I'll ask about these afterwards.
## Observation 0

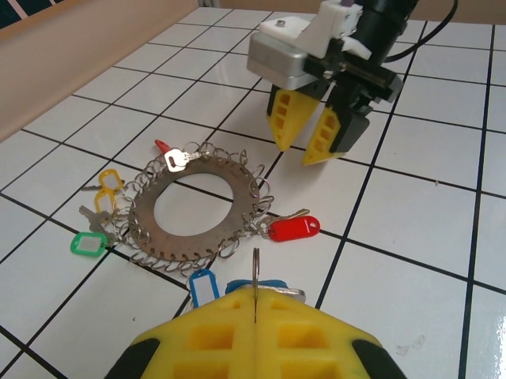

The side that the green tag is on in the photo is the left.
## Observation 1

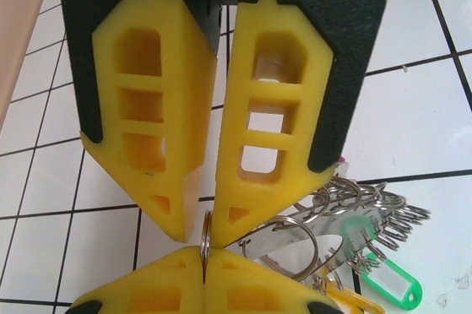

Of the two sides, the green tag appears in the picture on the right.
